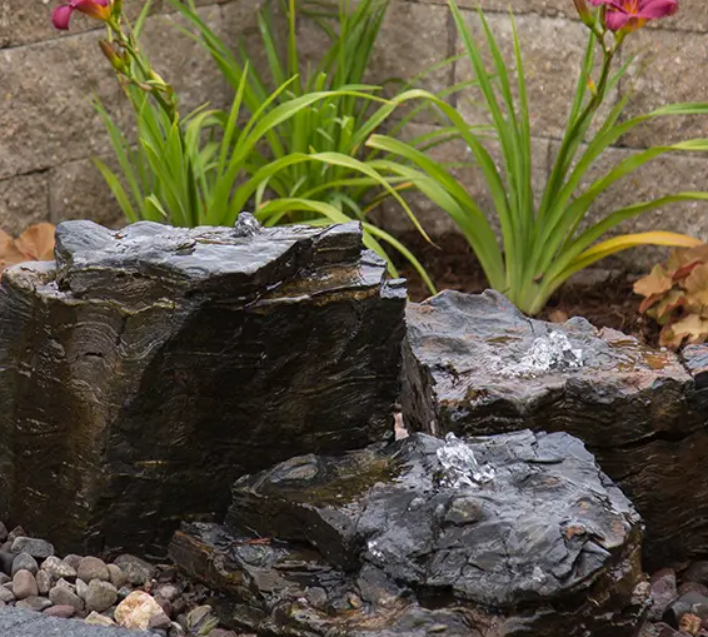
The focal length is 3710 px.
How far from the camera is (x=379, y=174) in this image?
9196mm

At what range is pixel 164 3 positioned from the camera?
9.91m

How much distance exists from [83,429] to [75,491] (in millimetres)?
133

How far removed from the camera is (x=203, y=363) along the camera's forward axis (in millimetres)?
6440

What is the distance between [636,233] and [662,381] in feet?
10.1

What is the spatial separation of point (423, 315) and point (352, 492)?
92 centimetres

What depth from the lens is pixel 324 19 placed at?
10.3 metres

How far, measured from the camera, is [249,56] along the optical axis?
412 inches

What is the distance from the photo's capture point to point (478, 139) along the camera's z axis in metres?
9.89

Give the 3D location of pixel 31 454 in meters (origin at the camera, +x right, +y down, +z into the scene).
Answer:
(-0.58, 0.25, 6.73)

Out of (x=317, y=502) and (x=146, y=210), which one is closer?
(x=317, y=502)

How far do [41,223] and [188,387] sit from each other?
2802 millimetres

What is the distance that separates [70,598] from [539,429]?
869 millimetres

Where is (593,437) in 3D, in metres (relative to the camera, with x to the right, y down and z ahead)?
(0.42, 0.21, 6.53)

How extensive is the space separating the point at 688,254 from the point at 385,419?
2619mm

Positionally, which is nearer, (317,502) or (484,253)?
(317,502)

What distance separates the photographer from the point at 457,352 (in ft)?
22.3

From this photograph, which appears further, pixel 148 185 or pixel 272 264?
pixel 148 185

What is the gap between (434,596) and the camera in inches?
232

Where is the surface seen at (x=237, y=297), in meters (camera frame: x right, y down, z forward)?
(-0.20, -0.04, 6.36)

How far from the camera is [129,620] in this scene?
6244 millimetres
